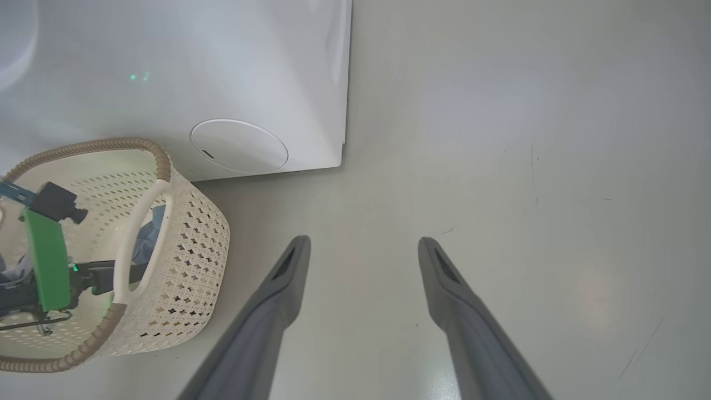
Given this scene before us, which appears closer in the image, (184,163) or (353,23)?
(184,163)

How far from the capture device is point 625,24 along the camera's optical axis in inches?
14.30

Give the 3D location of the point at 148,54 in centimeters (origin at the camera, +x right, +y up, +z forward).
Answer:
(-15.6, 10.9, 19.6)

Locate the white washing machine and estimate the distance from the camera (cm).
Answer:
(222, 67), 20.8 cm

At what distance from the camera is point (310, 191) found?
363 mm

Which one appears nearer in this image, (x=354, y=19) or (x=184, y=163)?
(x=184, y=163)

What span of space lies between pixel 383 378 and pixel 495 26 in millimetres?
503

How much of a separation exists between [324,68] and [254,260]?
0.794 feet

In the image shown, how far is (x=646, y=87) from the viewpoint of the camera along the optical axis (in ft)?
1.049

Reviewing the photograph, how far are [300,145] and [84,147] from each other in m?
0.243

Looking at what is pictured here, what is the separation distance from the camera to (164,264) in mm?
236

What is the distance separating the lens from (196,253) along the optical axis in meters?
0.275

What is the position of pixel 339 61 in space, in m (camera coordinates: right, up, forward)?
(-0.021, 0.182, 0.357)

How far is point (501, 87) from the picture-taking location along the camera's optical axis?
0.365 meters

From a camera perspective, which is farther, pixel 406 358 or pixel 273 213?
pixel 273 213

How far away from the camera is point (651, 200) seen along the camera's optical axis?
26.9cm

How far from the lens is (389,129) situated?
0.375 metres

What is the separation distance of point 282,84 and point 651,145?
0.404 metres
